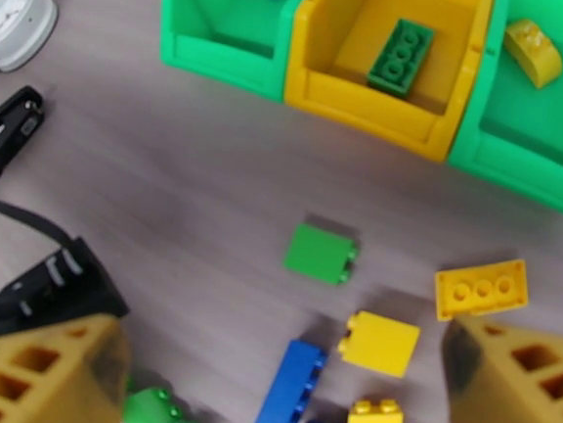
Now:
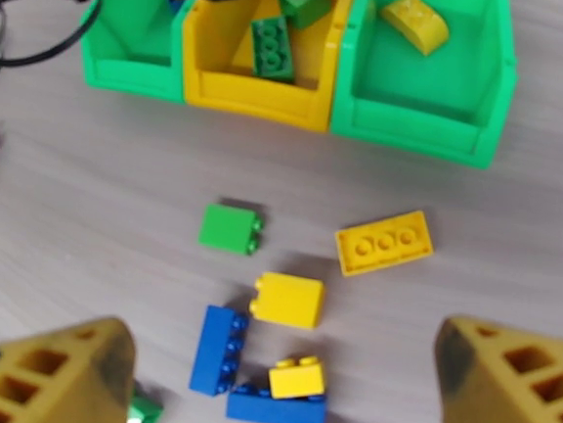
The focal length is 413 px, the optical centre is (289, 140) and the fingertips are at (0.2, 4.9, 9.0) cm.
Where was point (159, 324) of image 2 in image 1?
[227, 350]
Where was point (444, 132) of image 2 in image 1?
[561, 182]
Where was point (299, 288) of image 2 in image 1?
[395, 332]
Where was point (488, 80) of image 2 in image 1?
out of view
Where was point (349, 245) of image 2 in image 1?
[447, 287]
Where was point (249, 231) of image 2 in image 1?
[344, 260]
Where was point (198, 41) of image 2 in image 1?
[310, 35]
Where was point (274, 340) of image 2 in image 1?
[351, 379]
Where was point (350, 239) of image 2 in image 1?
[449, 281]
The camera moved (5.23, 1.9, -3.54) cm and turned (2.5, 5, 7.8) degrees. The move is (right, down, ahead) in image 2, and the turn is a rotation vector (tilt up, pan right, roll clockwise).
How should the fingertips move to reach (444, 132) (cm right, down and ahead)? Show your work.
Match in image 1: (561, 182)
Lens distortion: too large to triangulate
Depth: about 26.7 cm
Right of the camera: about 10.6 cm
Down from the camera: about -0.5 cm
Offset = (right, down, depth) - fingertips = (10.6, -0.5, 26.7) - (0.2, 4.9, 9.0) = (10.4, -5.4, 17.7) cm
Is that point where the fingertips would close? no
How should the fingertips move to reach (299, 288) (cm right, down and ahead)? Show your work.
Match in image 1: (395, 332)
Lens distortion: too large to triangulate
Depth: about 25.0 cm
Right of the camera: about 0.7 cm
Down from the camera: about 9.4 cm
Offset = (right, down, depth) - fingertips = (0.7, 9.4, 25.0) - (0.2, 4.9, 9.0) = (0.5, 4.5, 16.0) cm
Is that point where the fingertips would close? no
